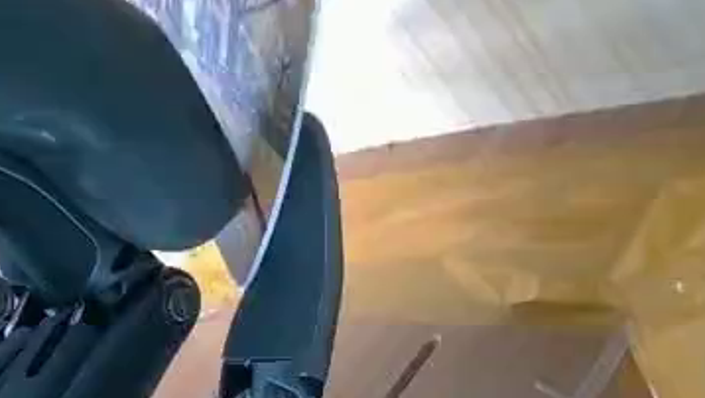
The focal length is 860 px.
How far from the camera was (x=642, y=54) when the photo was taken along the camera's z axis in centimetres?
17.4

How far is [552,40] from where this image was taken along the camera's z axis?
0.184m

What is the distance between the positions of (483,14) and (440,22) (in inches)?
0.49

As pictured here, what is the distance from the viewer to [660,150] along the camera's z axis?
6.45 inches

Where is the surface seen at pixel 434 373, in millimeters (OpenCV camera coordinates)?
(13, 30, 147)

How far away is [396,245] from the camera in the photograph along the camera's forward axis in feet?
0.626

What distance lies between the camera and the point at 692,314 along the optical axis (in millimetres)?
148

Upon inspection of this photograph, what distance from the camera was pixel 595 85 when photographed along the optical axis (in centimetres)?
18.6

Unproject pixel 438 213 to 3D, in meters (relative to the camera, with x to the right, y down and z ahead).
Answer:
(0.018, 0.004, 0.191)

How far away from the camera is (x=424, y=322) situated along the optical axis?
160mm

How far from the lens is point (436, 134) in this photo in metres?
0.227
